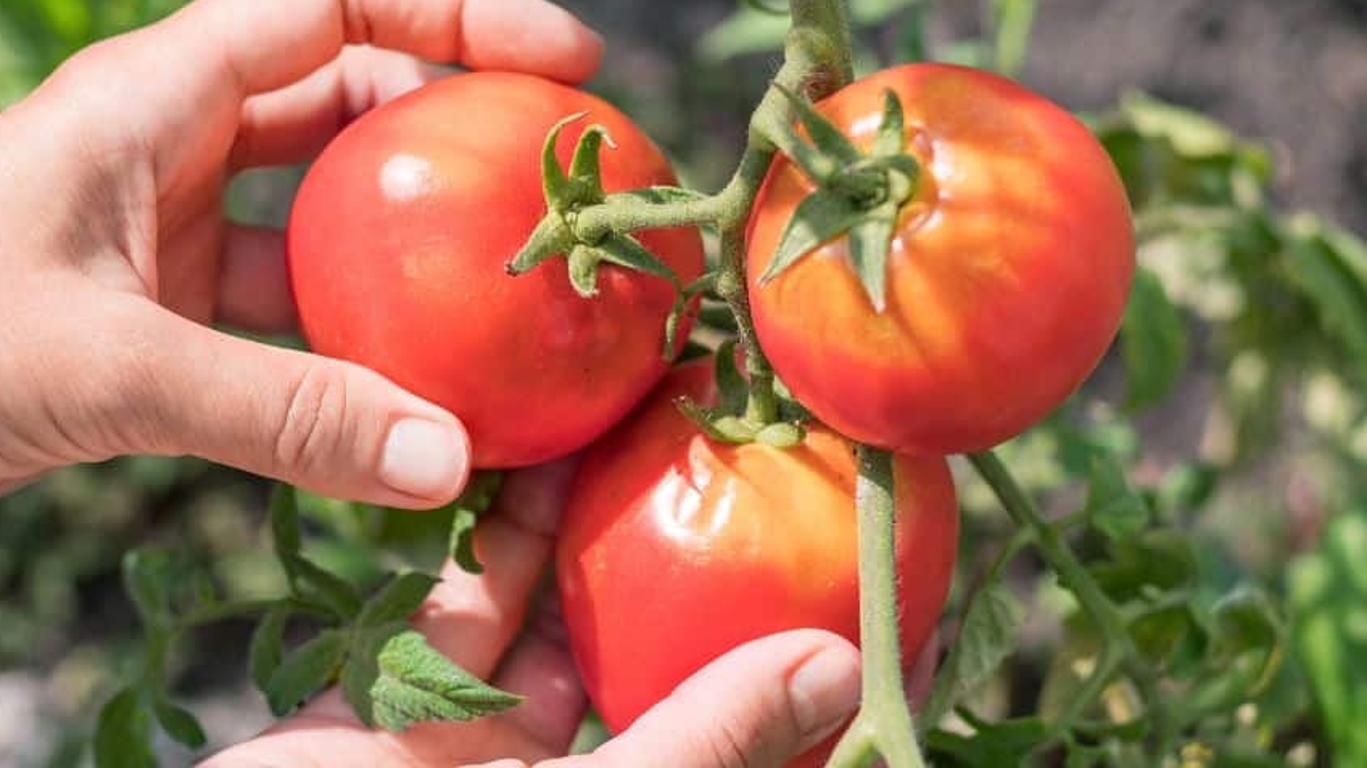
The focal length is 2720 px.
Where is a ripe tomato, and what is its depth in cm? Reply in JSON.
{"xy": [450, 258], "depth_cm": 46.9}
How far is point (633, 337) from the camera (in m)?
0.478
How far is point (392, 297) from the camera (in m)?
0.475
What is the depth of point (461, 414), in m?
0.484
